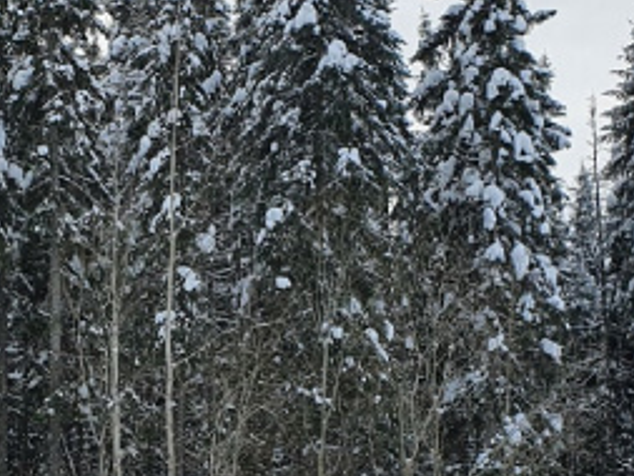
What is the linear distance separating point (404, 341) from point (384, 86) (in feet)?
18.5

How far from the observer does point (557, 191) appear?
27406 mm

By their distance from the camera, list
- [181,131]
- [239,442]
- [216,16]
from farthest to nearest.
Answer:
[216,16] > [181,131] > [239,442]

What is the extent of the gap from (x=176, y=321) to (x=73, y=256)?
2621 millimetres

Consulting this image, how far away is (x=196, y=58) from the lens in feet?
83.1

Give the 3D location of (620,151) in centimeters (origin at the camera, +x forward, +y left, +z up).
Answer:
(3249, -722, 204)

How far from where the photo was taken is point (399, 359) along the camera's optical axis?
2314 centimetres

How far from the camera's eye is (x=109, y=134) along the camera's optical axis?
23.2 meters

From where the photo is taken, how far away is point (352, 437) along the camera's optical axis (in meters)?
23.3

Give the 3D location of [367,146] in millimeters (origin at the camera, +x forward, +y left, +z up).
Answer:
(23267, -842, 1654)

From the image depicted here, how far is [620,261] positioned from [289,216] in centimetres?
1154

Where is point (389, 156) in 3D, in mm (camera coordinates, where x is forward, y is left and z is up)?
(24219, -1295, 1523)

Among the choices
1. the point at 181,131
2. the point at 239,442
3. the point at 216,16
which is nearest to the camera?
the point at 239,442

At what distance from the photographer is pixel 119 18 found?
108 ft

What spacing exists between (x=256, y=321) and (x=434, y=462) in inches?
153

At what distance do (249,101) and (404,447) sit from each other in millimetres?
7532

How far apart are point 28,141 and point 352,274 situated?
21.6 feet

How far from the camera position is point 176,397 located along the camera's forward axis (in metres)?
24.5

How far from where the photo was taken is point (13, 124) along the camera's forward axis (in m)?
23.2

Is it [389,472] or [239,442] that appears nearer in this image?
[239,442]

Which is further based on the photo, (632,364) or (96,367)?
(632,364)

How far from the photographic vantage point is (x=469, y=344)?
73.0ft
